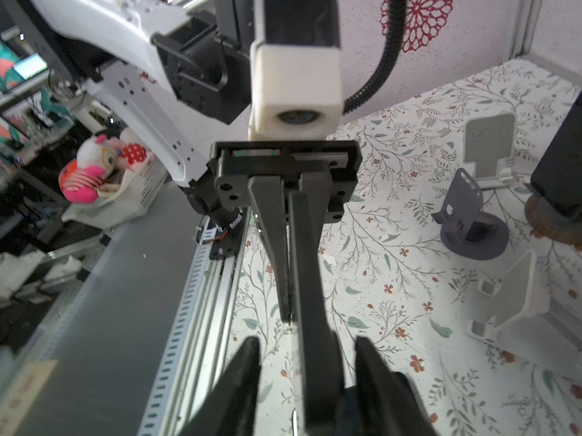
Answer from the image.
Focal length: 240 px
If the gripper closed right now aiming at the phone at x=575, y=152, on which side of the gripper, from the camera's view, would the phone be left behind, left or right? Right.
From the camera's perspective, if the gripper moves sideways to knock the phone aside, is the gripper side closest to the phone its left or right? Right.
